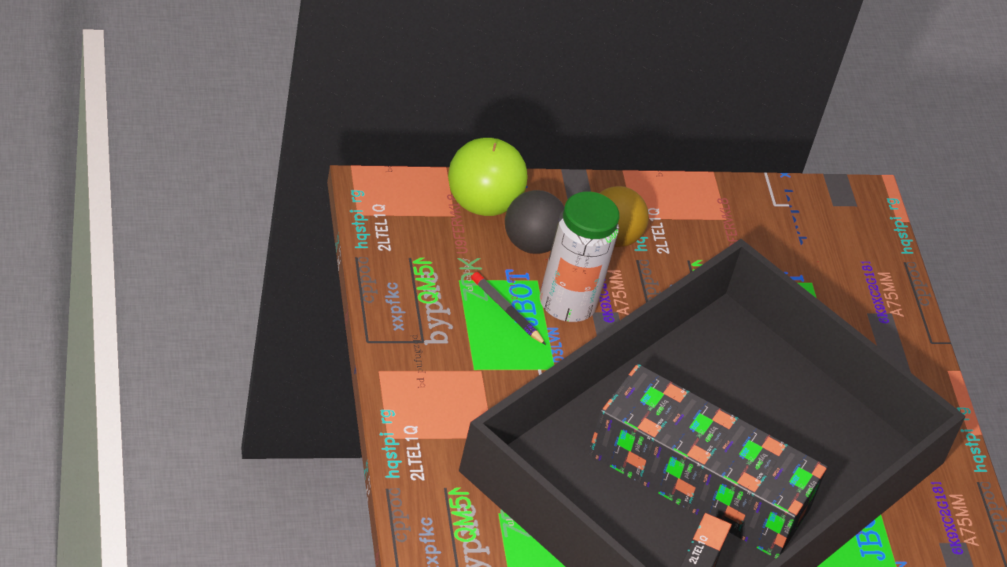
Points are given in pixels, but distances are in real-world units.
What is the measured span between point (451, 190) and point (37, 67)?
4.684ft

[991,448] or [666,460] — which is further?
[991,448]

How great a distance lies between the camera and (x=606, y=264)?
2.47m

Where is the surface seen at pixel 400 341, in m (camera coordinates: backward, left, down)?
(-2.469, 0.103, 0.058)

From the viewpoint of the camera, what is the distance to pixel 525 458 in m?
2.39

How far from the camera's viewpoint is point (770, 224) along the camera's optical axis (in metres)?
2.67

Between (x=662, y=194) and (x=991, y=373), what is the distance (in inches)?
47.38

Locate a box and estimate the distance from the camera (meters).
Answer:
(706, 460), 2.334 meters

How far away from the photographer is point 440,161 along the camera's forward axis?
2.99 metres

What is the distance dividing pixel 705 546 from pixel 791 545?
5.66 inches

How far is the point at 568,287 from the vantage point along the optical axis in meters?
2.48

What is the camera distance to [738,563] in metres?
2.34

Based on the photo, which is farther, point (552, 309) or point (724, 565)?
point (552, 309)

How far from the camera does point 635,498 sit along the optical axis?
2376mm

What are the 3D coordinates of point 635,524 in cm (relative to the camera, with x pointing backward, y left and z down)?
(-235.5, -12.7, 23.2)

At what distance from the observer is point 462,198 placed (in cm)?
257.2

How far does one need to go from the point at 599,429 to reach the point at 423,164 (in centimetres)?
70.7

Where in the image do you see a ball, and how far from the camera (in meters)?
(533, 220), 2.534 meters

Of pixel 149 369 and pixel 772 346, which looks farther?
pixel 149 369
